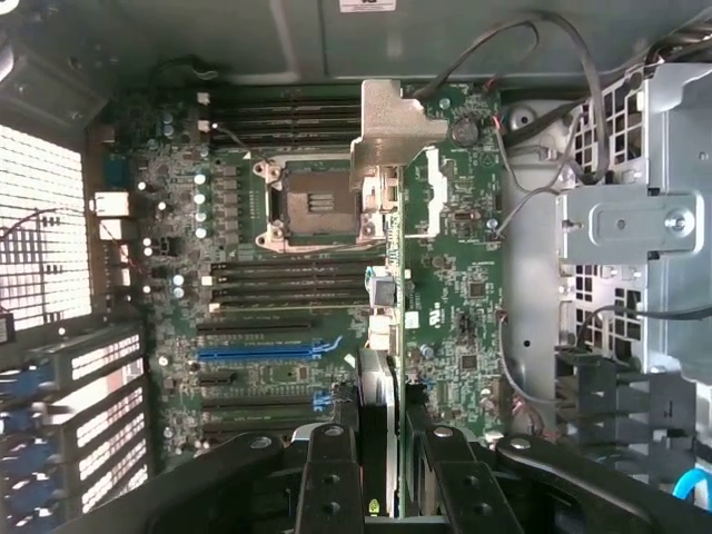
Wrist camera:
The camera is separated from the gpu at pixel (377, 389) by 0.142 meters.
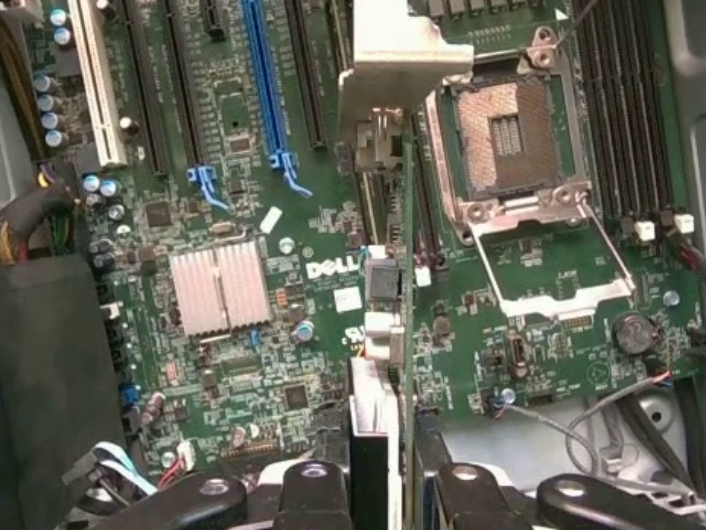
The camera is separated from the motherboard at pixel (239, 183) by 0.302 meters.
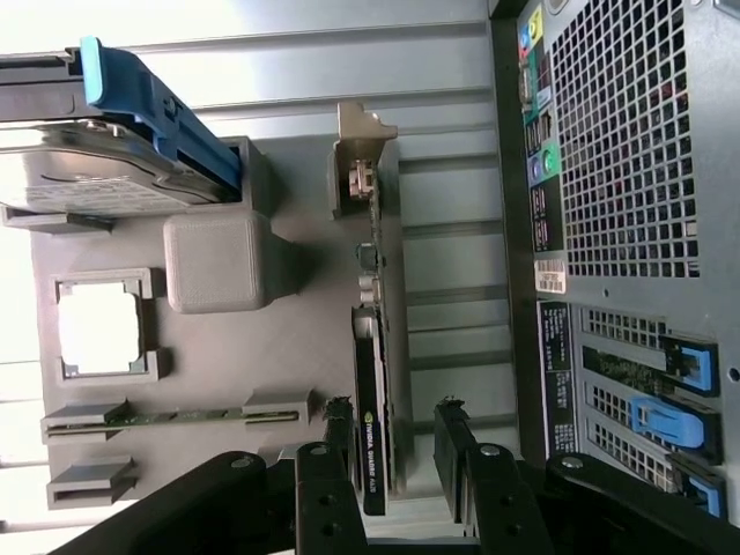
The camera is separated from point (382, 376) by 0.194 meters.
